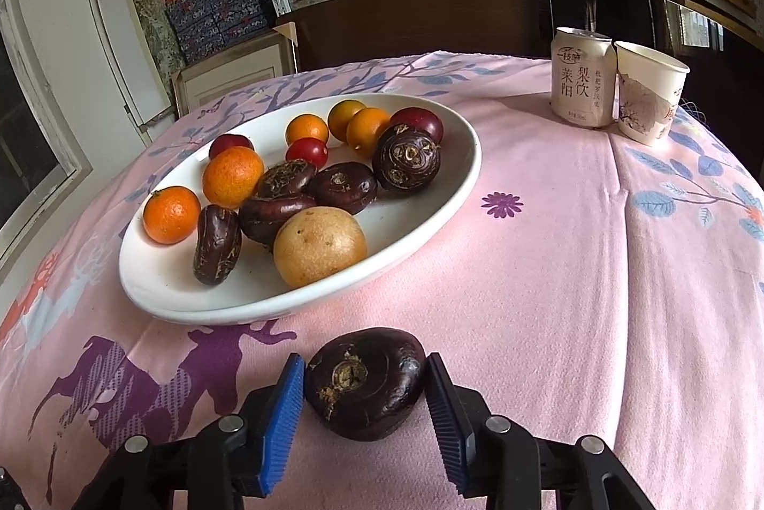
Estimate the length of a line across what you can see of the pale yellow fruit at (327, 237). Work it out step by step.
Real size ≈ 4.0 cm
Endpoints: (274, 262), (357, 224)
Size in the image = √((357 − 274)² + (262 − 224)²) = 91 px
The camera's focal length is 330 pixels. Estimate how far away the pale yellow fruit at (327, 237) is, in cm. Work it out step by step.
Distance from the camera = focal length × real size / size in the image = 330 × 4.0 / 91 = 14.5 cm
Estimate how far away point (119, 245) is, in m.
0.272
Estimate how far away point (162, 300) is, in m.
0.157
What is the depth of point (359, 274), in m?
0.122
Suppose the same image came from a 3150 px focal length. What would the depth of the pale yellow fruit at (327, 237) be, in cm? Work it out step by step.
Distance from the camera = focal length × real size / size in the image = 3150 × 4.0 / 91 = 138.5 cm
